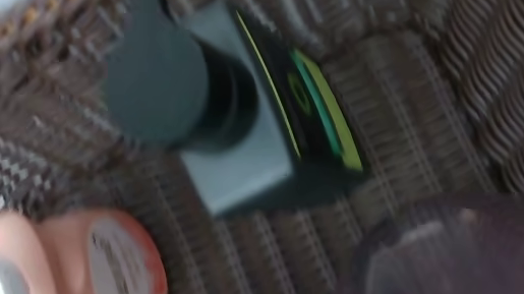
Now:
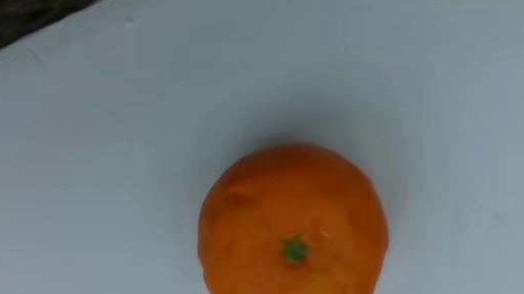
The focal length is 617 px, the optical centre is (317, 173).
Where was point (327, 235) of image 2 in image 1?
out of view
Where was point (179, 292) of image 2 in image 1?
out of view
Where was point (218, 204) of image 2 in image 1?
out of view
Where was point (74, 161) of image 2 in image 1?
out of view
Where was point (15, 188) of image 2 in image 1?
out of view
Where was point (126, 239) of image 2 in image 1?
out of view
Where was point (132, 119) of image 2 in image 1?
out of view
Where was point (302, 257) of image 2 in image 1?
out of view
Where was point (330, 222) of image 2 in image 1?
out of view
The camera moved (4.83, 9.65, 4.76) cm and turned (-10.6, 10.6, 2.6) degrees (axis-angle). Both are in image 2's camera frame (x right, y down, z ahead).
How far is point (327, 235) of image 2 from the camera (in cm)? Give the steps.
Same point in image 1: out of view, so can't triangulate
Depth by eye: about 20.2 cm
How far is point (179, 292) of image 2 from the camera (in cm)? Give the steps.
Same point in image 1: out of view, so can't triangulate
Depth by eye: about 27.0 cm
